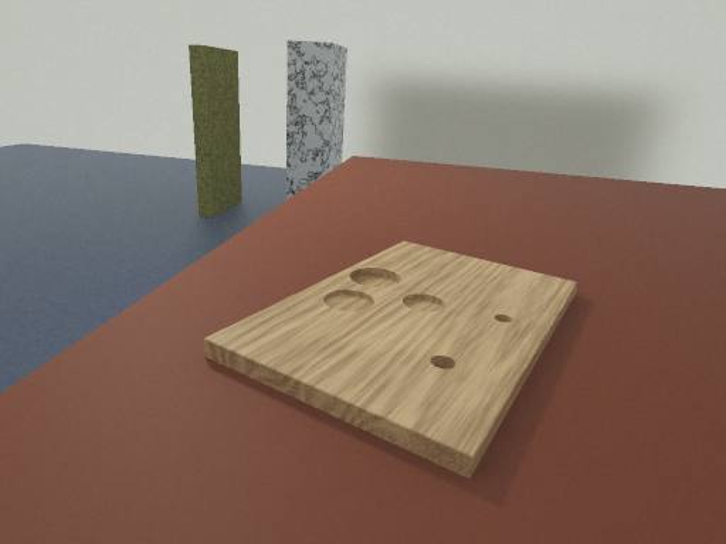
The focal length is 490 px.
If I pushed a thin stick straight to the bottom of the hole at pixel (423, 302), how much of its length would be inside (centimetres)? 0.4
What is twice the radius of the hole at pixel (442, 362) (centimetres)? 1.2
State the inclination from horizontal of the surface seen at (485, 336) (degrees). 0
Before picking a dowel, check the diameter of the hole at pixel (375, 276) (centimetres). 3.4
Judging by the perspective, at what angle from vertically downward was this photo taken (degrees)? 69
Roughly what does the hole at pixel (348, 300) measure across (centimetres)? 3.0
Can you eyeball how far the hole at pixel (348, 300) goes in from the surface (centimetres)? 0.4
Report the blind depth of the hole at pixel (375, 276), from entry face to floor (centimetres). 0.6
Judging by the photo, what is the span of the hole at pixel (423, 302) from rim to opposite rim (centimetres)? 2.5
